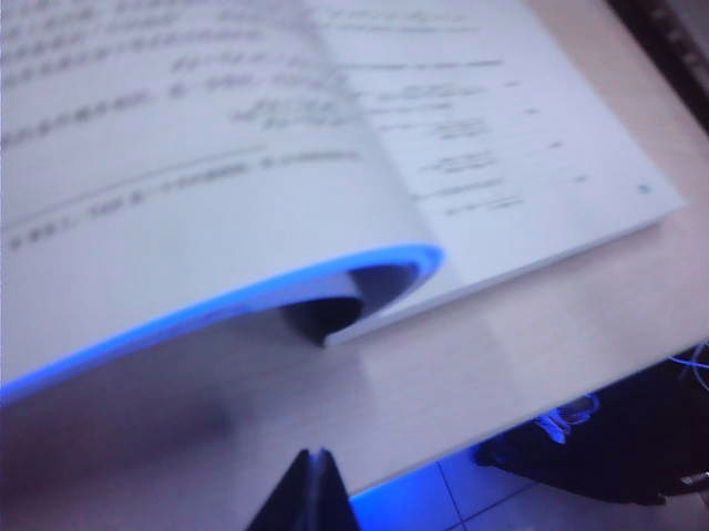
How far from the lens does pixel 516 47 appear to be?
10.46 inches

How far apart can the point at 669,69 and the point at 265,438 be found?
1.100 ft

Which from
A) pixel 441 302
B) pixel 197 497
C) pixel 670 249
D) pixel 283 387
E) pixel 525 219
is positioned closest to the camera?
pixel 197 497

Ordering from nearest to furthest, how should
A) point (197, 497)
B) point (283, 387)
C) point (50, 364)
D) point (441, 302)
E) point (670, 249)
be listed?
point (50, 364), point (197, 497), point (283, 387), point (441, 302), point (670, 249)

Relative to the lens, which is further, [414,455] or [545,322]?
[545,322]

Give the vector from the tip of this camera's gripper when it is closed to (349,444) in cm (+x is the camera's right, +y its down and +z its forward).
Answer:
(0.5, 1.4, 5.1)

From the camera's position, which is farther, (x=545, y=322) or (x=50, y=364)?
(x=545, y=322)

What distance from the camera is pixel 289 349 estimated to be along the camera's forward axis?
0.15 m

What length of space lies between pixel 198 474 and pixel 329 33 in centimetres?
17.9

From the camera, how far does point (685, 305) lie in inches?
8.79

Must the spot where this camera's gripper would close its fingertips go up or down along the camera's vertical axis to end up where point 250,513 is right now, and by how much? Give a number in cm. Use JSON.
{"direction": "down", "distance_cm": 2.5}

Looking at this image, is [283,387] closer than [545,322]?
Yes

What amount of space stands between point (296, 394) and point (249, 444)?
19 millimetres

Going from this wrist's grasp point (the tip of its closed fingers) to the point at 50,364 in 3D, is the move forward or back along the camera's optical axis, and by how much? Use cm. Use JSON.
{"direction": "back", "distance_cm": 2.1}

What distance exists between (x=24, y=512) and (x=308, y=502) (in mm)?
74

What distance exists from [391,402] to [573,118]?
0.18 m

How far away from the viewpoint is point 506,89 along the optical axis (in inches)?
9.64

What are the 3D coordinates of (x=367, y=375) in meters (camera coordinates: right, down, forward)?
(0.001, 0.035, 0.160)

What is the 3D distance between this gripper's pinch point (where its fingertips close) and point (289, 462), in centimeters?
4.6

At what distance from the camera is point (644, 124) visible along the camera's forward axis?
0.955 feet

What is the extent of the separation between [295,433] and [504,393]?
7.2 cm

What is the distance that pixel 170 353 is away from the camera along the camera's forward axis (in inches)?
5.51

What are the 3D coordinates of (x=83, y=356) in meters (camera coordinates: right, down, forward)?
(-0.043, 0.014, 0.077)

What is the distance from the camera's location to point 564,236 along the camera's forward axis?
0.679 ft

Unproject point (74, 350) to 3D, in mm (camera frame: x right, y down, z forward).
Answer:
(-44, 13, 76)

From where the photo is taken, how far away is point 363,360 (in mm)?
162

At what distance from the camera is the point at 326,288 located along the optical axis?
109 mm
